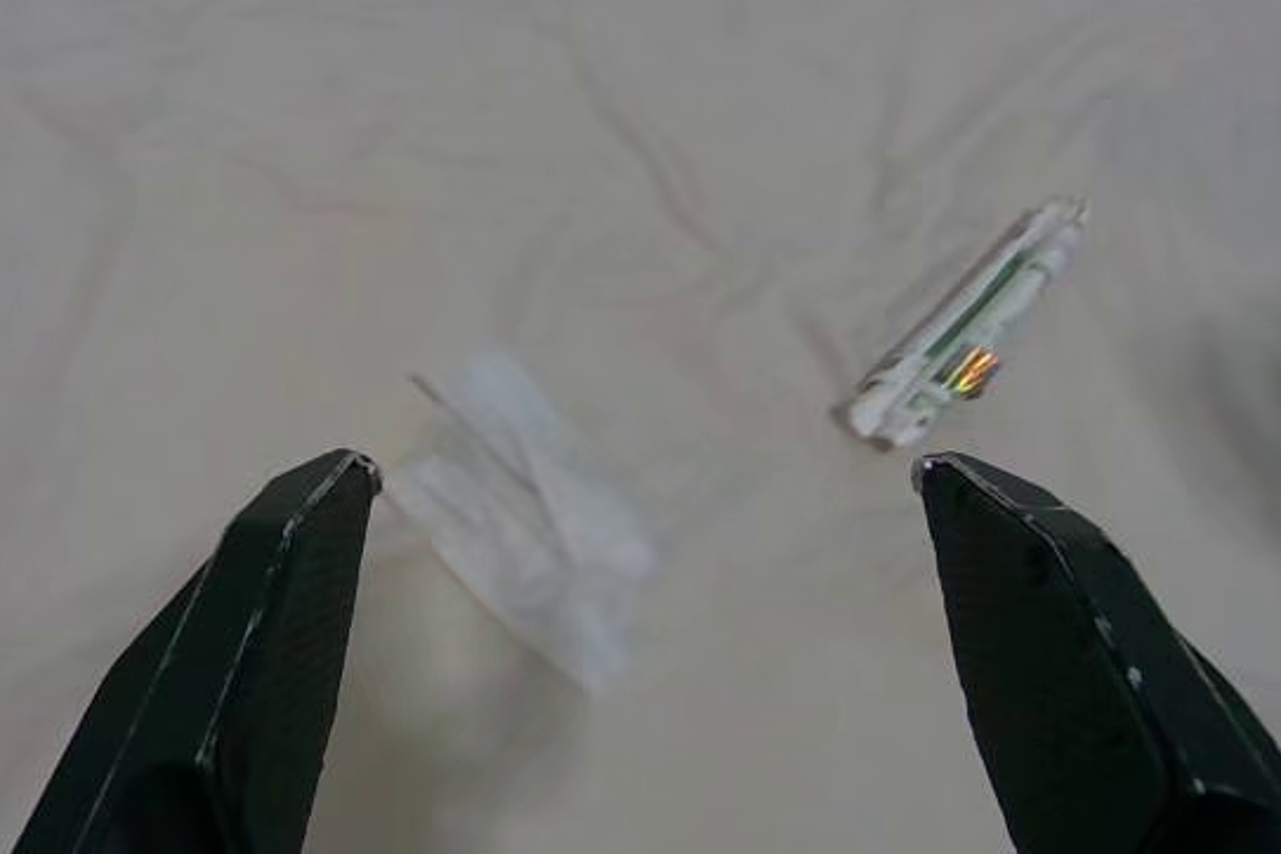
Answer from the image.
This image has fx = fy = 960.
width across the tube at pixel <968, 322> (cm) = 3.1
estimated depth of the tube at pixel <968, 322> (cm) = 38.0
